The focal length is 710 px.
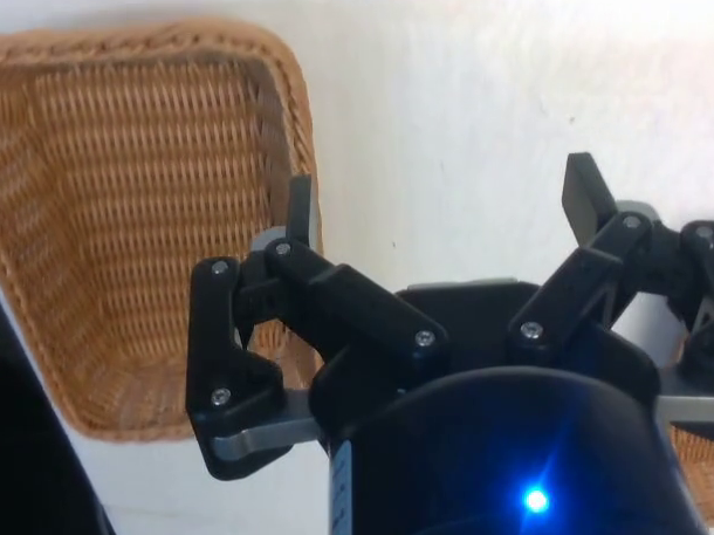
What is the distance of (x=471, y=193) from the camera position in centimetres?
49.0

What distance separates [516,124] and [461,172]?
0.153 feet

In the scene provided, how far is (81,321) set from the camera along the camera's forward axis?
50.8 cm

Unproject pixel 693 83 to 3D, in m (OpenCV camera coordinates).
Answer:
(0.210, -0.115, 0.451)

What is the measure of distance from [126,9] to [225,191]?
0.122 metres

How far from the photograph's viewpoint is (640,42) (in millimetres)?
434

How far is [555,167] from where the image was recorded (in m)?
0.481

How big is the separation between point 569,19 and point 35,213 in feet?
1.135

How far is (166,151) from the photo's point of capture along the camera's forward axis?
451 mm

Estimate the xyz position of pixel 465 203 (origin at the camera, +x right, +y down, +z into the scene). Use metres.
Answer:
(0.075, -0.045, 0.494)

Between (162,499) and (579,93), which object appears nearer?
(579,93)

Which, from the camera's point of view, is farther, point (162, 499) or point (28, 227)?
point (162, 499)

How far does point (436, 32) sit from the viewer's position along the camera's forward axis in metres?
0.423

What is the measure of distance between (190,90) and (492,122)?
18.9 cm

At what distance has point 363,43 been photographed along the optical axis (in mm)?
425

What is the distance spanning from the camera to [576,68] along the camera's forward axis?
44.1cm

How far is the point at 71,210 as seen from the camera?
0.475 metres

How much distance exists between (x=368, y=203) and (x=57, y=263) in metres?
0.211

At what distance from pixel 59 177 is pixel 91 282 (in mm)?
85

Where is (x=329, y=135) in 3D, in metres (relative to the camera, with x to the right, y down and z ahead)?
(-0.018, -0.085, 0.459)

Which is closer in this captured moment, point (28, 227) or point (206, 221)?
point (28, 227)

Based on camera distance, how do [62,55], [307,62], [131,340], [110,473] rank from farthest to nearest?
1. [110,473]
2. [131,340]
3. [307,62]
4. [62,55]

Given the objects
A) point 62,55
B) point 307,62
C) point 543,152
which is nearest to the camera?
point 62,55
